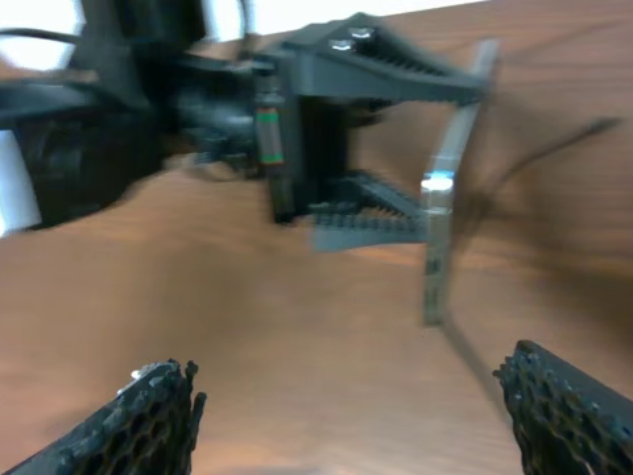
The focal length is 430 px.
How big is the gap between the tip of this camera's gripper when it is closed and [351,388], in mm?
281

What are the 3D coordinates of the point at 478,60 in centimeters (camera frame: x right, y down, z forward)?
(18.3, -20.0, 47.3)

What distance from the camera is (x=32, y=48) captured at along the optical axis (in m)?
0.789

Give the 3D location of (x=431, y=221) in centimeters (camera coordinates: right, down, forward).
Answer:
(3.9, -0.6, 14.3)

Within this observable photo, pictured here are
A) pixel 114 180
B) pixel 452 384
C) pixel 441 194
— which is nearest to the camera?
pixel 441 194

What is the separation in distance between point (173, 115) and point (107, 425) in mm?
201

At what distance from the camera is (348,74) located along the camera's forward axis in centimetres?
18.2

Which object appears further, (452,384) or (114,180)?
(452,384)

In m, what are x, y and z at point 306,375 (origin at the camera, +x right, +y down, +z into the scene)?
(-0.008, 0.121, 0.378)

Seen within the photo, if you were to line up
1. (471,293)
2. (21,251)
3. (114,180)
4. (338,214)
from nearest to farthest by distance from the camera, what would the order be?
(114,180) < (338,214) < (471,293) < (21,251)

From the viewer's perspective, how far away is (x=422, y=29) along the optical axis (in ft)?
1.727

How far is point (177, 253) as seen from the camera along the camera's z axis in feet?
1.640

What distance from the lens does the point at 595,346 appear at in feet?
1.009

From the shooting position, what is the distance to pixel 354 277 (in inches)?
15.93

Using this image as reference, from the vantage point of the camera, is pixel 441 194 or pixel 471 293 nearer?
pixel 441 194

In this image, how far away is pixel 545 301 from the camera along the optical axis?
0.334m

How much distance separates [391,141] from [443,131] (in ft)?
0.186

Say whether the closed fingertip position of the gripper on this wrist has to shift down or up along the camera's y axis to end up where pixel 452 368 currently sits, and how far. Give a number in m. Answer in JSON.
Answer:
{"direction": "down", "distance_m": 0.070}

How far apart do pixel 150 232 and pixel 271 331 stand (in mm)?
221

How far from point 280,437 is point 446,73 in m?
0.310

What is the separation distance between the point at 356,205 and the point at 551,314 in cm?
19.0

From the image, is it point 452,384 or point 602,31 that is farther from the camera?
point 602,31

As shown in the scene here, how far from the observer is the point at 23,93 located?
0.192 meters

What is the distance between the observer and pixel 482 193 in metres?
0.396

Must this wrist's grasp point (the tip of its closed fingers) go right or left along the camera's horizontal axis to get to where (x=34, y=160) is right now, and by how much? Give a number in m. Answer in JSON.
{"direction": "left", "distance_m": 0.128}

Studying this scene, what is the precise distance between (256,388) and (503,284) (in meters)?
0.235

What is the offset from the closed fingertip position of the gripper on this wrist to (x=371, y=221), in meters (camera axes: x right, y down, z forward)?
(0.028, -0.044, 0.151)
